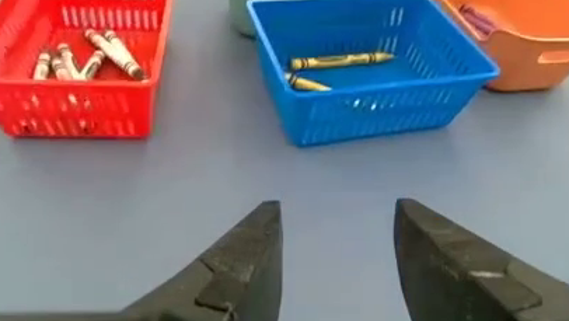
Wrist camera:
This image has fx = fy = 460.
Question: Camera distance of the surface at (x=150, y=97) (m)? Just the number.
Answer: 0.266

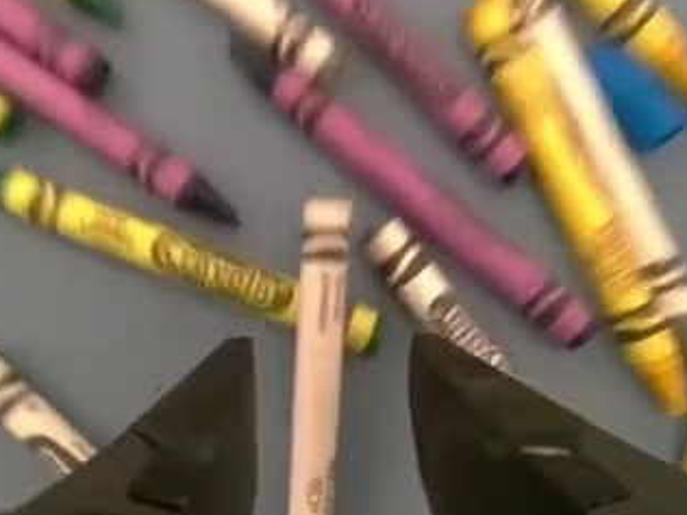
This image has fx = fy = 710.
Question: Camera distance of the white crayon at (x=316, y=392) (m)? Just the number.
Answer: 0.134

